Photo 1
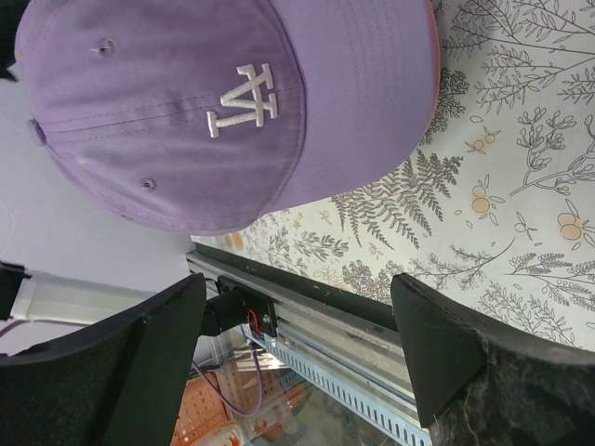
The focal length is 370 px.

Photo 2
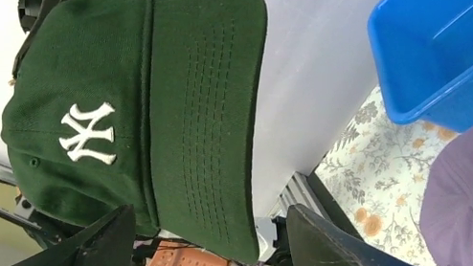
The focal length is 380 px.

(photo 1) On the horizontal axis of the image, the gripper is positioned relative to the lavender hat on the right.
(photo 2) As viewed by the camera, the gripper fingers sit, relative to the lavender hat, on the left.
